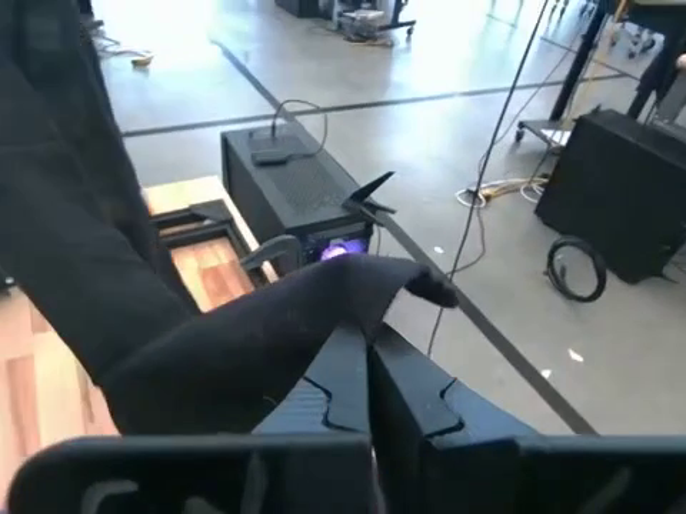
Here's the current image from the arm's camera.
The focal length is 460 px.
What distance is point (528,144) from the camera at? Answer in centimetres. Roughly 309.1 centimetres.
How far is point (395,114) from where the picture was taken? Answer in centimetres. Roughly 323.3 centimetres.
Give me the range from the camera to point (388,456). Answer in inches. Roughly 3.3 inches.
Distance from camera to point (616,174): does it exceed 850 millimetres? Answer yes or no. Yes.
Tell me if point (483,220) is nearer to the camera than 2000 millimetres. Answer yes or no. No.
